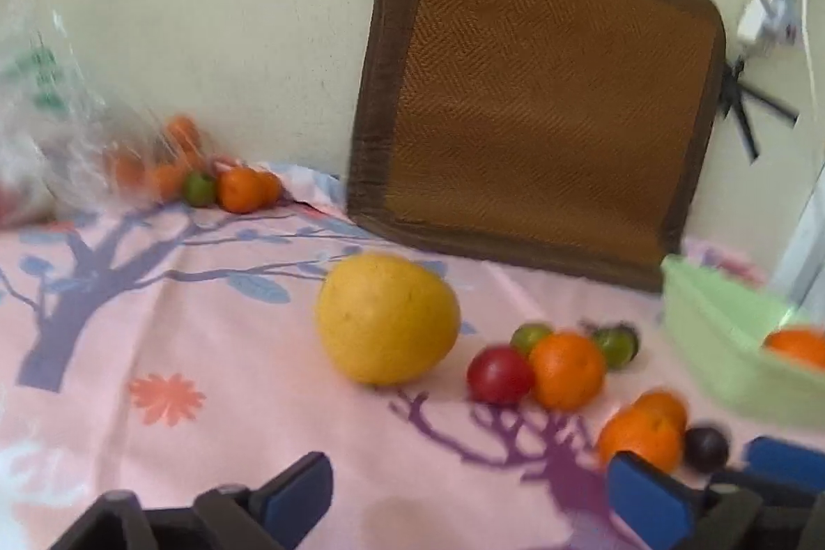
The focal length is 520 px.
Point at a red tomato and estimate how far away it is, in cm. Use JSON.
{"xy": [499, 376], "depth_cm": 24.2}
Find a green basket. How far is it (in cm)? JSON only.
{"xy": [729, 348], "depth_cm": 30.9}
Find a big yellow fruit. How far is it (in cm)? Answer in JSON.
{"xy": [386, 318], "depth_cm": 20.6}
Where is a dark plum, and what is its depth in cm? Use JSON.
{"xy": [706, 447], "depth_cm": 24.4}
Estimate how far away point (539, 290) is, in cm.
40.8
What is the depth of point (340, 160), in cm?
46.6
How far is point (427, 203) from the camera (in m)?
0.487
